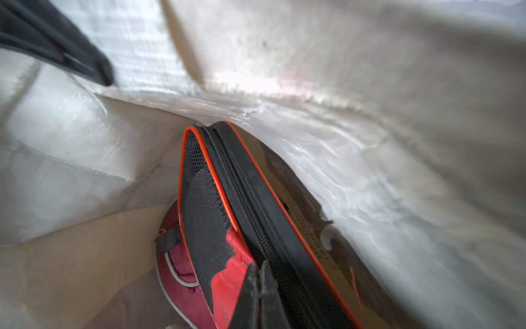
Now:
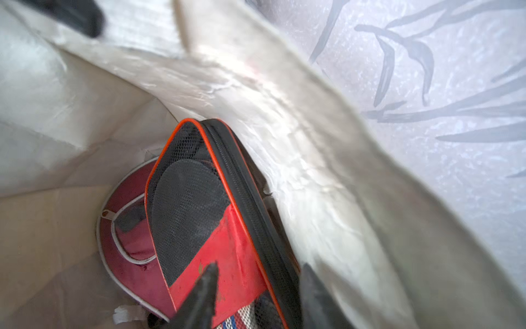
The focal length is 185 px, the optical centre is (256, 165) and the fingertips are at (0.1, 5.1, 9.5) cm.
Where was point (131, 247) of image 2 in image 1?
[181, 268]
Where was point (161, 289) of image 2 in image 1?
[207, 316]
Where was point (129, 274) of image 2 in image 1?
[180, 295]
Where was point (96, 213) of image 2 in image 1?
[153, 231]
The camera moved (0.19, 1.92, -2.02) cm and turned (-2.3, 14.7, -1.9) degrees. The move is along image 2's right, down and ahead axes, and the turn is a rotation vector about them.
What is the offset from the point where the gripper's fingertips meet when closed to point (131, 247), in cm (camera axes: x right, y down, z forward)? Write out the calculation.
Same point in image 1: (181, 268)
Lens distortion: small
With the camera's turn undone = (181, 268) rotated by (2.3, -14.7, 1.9) degrees = (116, 270)
Disparity in y = 270 - 247 = 23 px
Pixels from centre = 270 - 165 = 105 px
Depth = (focal length * move down - pixels from centre * move ahead) / disparity = (185 * 1.92 - 105 * (-2.02)) / 23 = (355.2 - (-212.1)) / 23 = 567.3 / 23 = 24.7 cm
Right of the camera ~ -16.8 cm
Down from the camera ~ 10.2 cm
Offset = (right, down, depth) - fingertips = (-16.8, 10.2, 24.7) - (0.1, 5.1, 9.5) = (-16.9, 5.1, 15.2) cm
Between the fingers? no
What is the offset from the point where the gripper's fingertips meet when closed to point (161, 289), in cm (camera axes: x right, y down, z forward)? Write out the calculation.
Same point in image 1: (207, 316)
Lens distortion: small
With the camera's turn undone = (207, 316) rotated by (2.3, -14.7, 1.9) degrees = (148, 317)
Disparity in y = 317 - 289 = 28 px
Pixels from centre = 317 - 165 = 152 px
Depth = (focal length * move down - pixels from centre * move ahead) / disparity = (185 * 1.92 - 152 * (-2.02)) / 28 = (355.2 - (-307.04)) / 28 = 662.24 / 28 = 23.7 cm
Right of the camera ~ -12.3 cm
Down from the camera ~ 14.9 cm
Offset = (right, down, depth) - fingertips = (-12.3, 14.9, 23.7) - (0.1, 5.1, 9.5) = (-12.4, 9.8, 14.2) cm
Between the fingers? no
